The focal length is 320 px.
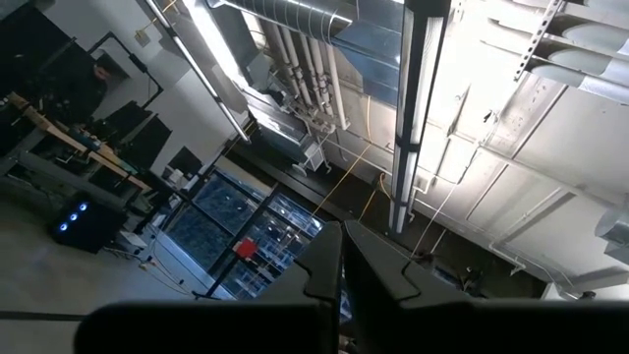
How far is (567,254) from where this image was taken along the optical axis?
10.340 ft

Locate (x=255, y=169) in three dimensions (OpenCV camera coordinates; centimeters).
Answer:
(-91.9, -15.6, 477.3)

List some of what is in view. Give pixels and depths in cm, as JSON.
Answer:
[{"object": "ceiling", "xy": [472, 123], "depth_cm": 256.1}]

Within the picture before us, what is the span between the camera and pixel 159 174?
3672 mm

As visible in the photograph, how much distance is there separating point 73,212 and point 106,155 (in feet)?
2.060

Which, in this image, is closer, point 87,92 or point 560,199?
point 560,199

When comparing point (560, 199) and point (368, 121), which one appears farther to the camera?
point (368, 121)

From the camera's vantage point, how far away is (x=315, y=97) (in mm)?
3664

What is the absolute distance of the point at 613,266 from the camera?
2.885 metres

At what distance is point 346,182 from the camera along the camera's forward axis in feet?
14.801

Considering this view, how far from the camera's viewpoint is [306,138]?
4.224m

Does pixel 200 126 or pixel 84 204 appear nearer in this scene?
pixel 84 204

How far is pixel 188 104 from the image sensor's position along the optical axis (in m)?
4.085

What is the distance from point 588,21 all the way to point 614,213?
1.691 meters

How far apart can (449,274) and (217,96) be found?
3650 mm

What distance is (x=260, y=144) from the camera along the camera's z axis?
4938 millimetres

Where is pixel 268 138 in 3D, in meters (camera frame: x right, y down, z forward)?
(-0.722, -0.635, 4.834)

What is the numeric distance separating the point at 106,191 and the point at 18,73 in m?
1.259
